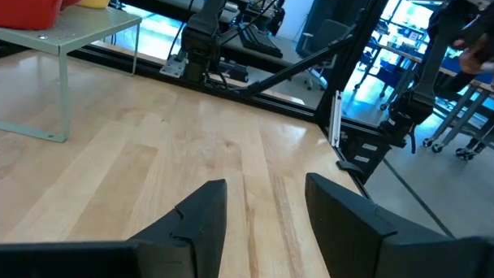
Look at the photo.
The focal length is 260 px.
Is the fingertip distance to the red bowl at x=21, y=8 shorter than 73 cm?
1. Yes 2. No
1. Yes
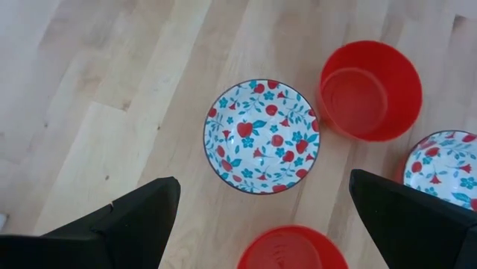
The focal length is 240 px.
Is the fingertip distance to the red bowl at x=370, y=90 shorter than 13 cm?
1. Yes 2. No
2. No
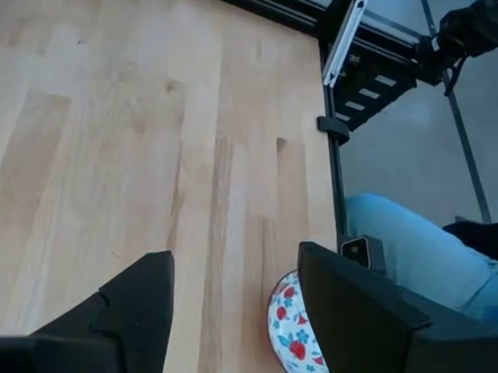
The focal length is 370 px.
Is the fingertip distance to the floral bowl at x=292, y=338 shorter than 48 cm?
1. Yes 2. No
1. Yes
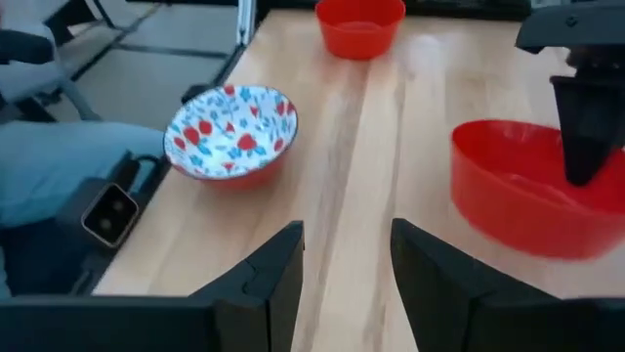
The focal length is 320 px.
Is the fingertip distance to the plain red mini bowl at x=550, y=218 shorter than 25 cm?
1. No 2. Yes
2. Yes
